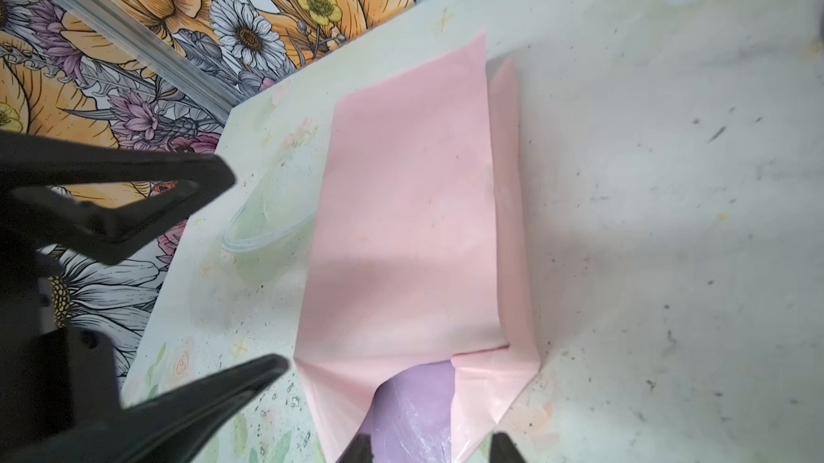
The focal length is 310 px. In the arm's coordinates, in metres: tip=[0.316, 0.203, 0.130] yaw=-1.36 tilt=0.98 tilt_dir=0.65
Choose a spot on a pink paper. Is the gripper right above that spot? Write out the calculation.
Pink paper: pixel (418, 284)
Spot straight below the gripper: (532, 429)
Offset right in the image ≈ -0.031 m
Offset up in the image ≈ 0.067 m
Image right, in the arm's axes = (cos(yaw), sin(yaw)) = (cos(-1.36), sin(-1.36)) = (0.209, -0.978)
Image up, in the arm's axes = (-sin(yaw), cos(yaw)) = (0.978, 0.209)
Move = offset right · image right + offset up · image up = -0.031 · (0.209, -0.978) + 0.067 · (0.978, 0.209) = (0.059, 0.044) m
Goal = tip + move = (0.316, 0.203) + (0.059, 0.044) = (0.375, 0.247) m
Length of the move = √(0.059² + 0.044²) = 0.074 m
Lined up (within 0.02 m)? 0.074 ≥ 0.02, so no
